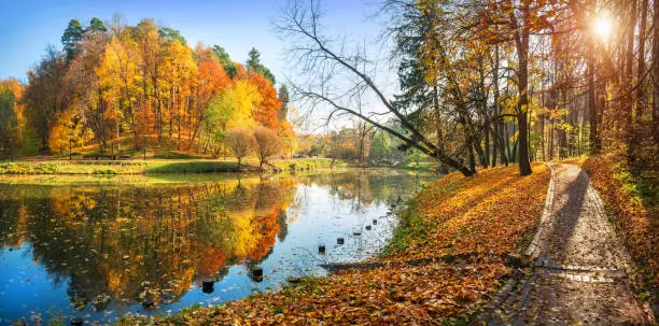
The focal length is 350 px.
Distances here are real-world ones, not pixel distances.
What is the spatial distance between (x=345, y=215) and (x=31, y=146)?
6178cm

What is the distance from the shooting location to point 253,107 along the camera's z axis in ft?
189

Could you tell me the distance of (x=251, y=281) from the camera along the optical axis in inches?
383

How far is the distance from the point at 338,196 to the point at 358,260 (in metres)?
16.2

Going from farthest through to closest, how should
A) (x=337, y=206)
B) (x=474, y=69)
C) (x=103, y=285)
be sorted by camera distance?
(x=337, y=206)
(x=474, y=69)
(x=103, y=285)

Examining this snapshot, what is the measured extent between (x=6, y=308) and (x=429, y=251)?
1021 centimetres

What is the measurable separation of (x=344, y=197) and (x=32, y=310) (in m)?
20.4

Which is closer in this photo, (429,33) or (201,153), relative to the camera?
(429,33)

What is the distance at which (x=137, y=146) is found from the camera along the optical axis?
52.1m

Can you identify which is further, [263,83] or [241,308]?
[263,83]

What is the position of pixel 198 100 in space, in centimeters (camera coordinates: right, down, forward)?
(-2092, -999, 5638)

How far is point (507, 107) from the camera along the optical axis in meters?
12.3

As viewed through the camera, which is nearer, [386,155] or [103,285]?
[103,285]

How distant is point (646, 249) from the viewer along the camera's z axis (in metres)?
6.65

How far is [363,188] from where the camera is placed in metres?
32.4

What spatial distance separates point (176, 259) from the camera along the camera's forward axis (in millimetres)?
11172

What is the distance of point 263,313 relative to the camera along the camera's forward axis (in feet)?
20.4

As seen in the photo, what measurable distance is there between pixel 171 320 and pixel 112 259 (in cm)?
592

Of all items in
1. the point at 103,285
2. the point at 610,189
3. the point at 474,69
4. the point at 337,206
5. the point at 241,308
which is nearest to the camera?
the point at 241,308

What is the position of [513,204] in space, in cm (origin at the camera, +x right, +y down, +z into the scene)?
(627, 143, 1204)

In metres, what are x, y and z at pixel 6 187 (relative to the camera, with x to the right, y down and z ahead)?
(-24.70, 1.90, 27.00)

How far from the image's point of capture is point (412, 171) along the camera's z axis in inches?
2377

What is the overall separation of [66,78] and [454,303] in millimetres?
60597
